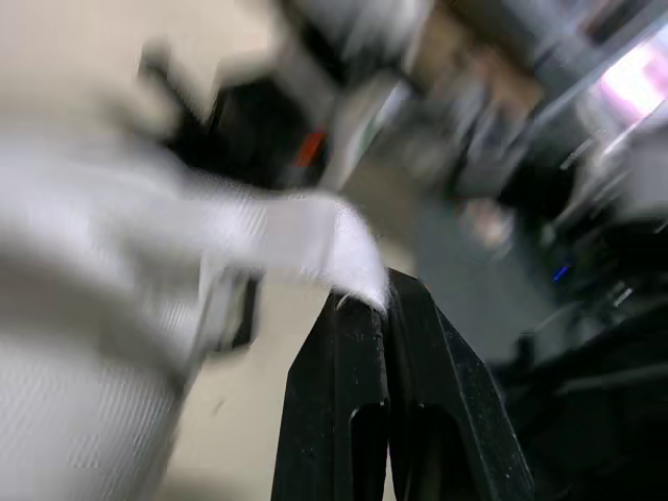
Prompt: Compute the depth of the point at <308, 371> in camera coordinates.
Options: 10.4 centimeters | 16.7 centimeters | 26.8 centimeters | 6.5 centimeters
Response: 6.5 centimeters

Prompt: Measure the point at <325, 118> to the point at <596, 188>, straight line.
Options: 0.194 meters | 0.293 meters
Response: 0.194 meters

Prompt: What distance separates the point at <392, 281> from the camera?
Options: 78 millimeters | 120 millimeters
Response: 78 millimeters

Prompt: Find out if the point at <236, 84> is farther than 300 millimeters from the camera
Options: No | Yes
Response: No

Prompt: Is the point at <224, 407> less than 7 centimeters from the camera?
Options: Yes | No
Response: No

